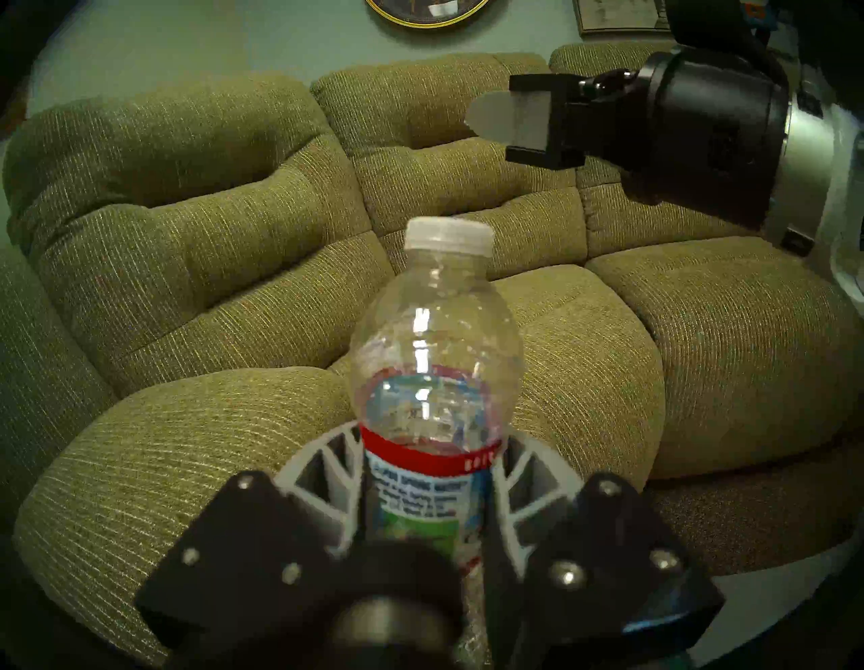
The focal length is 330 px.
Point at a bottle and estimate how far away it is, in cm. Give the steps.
Position in the image: (436, 345)
Edges: (350, 368), (513, 407)
Apparent size = √((513 − 350)² + (407 − 368)²) = 168 px
Actual size ≈ 5.1 cm
Distance from the camera = focal length × actual size / apparent size = 330 × 5.1 / 168 = 10.0 cm
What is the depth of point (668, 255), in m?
0.745
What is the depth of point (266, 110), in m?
0.631
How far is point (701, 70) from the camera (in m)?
0.099
